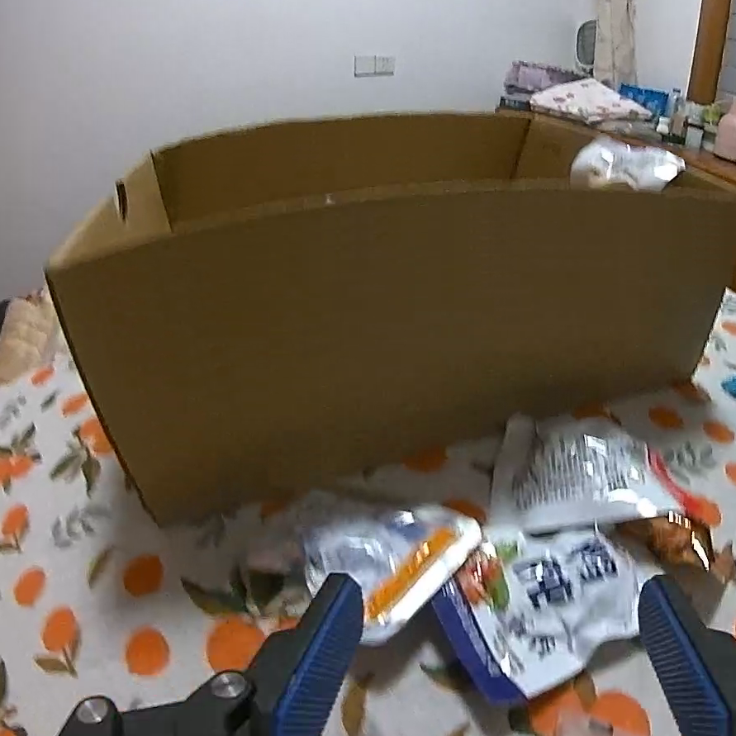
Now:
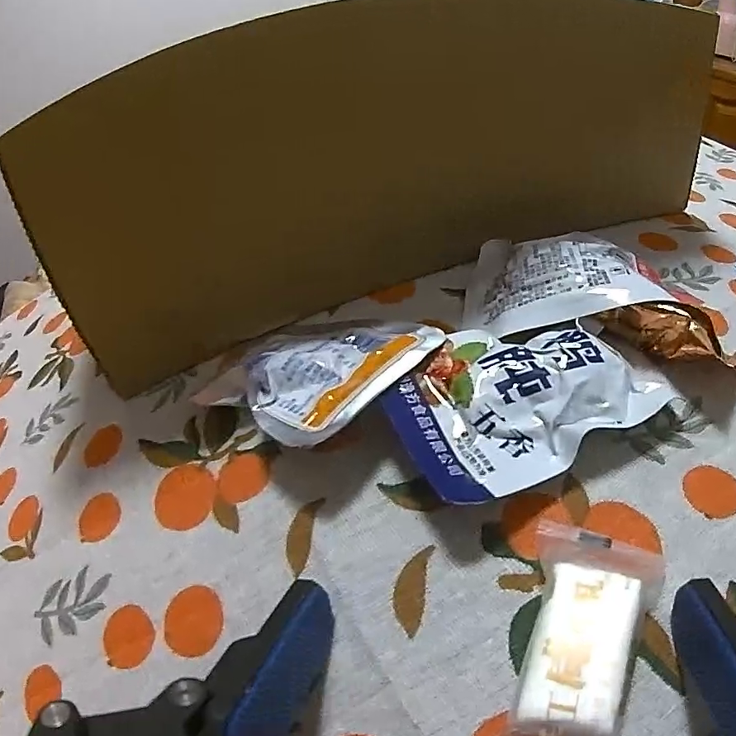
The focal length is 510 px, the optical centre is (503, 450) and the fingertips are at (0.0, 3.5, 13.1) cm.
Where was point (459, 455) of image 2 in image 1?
[496, 654]
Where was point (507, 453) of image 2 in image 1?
[534, 653]
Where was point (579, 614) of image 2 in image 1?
out of view
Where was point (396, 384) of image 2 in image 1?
[443, 586]
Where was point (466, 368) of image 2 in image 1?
[501, 571]
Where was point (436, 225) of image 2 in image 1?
[468, 399]
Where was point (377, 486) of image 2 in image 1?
[420, 666]
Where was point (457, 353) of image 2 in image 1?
[492, 553]
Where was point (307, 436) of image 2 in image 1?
[368, 633]
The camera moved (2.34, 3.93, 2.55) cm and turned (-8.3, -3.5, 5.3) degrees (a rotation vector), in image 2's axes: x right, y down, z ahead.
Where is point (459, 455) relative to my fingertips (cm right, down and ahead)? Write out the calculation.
In image 1: (496, 654)
Lens distortion: too large to triangulate
Estimated depth ≈ 13.0 cm
Right of the camera = (x − centre x) × depth ÷ focal length = (459 − 503) × 13.0 ÷ 510 = -1.1 cm
Down from the camera = (y − centre y) × depth ÷ focal length = (455 − 450) × 13.0 ÷ 510 = 0.1 cm
Offset = (right, down, depth) − fingertips = (-1.1, 0.1, 13.0) − (0.0, 3.5, 13.1) = (-1.1, -3.4, -0.1) cm
Is that point where the fingertips would close? no
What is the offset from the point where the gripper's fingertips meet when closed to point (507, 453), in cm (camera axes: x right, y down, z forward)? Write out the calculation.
In image 1: (534, 653)
Lens distortion: too large to triangulate
Estimated depth ≈ 13.3 cm
Right of the camera = (x − centre x) × depth ÷ focal length = (507 − 503) × 13.3 ÷ 510 = 0.1 cm
Down from the camera = (y − centre y) × depth ÷ focal length = (453 − 450) × 13.3 ÷ 510 = 0.1 cm
Offset = (right, down, depth) − fingertips = (0.1, 0.1, 13.3) − (0.0, 3.5, 13.1) = (0.1, -3.4, 0.2) cm
Is that point where the fingertips would close? no
